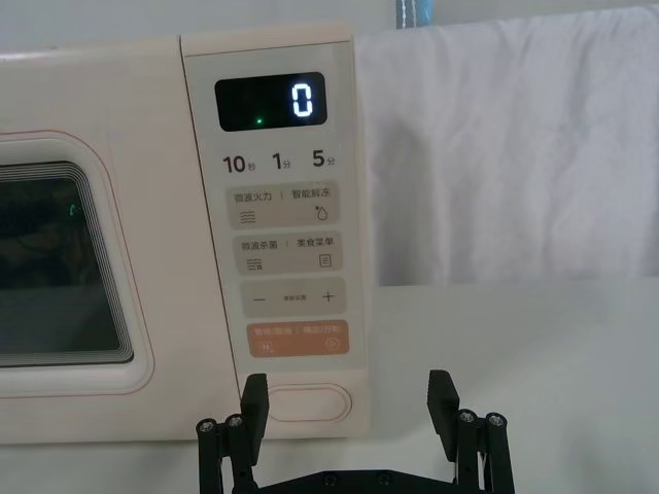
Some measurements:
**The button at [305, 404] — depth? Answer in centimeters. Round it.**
25 cm

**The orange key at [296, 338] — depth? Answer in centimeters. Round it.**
24 cm

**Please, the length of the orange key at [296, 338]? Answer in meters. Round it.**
0.06 m

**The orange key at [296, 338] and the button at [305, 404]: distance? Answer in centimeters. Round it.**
5 cm

